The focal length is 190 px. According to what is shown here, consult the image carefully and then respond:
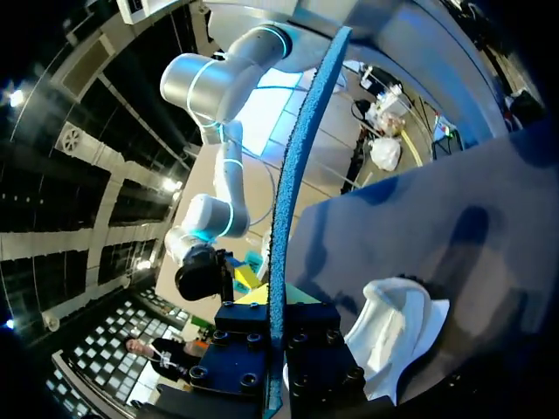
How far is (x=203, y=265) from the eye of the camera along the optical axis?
30.6 centimetres

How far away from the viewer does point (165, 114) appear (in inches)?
153.24

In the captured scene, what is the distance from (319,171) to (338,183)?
0.303 m

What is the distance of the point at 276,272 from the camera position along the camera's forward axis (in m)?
0.070

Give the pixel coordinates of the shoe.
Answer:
(392, 327)

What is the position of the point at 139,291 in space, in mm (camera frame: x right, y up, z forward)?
(-5723, -3226, 5515)

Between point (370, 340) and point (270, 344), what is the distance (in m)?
0.204

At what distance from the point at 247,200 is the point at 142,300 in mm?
6743

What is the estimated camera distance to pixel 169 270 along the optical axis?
218.5 centimetres

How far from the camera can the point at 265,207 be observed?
2168 mm

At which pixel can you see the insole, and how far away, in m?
(293, 174), 0.063 m

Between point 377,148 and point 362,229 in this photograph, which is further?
point 377,148

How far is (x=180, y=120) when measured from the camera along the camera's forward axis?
470.8 cm

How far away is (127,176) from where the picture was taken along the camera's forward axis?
379.3cm

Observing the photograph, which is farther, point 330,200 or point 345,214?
point 330,200

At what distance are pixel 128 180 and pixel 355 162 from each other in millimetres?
5496

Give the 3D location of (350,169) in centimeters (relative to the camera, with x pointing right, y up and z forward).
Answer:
(98.2, 59.6, 231.5)

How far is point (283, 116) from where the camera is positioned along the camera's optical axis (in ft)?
7.096

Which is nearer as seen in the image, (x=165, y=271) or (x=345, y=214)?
(x=345, y=214)
